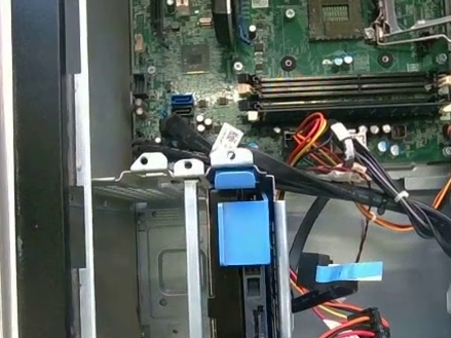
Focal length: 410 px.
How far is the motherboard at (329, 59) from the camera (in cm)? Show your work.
Actual span ≈ 24.3 cm
Edges: (133, 59), (449, 59)
Span in pixels = 449 - 133 = 316 px
Depth = focal length × actual span / span in pixels = 410 × 24.3 / 316 = 31.5 cm
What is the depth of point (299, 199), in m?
0.323
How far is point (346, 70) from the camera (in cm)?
31.1
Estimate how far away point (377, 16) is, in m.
0.313
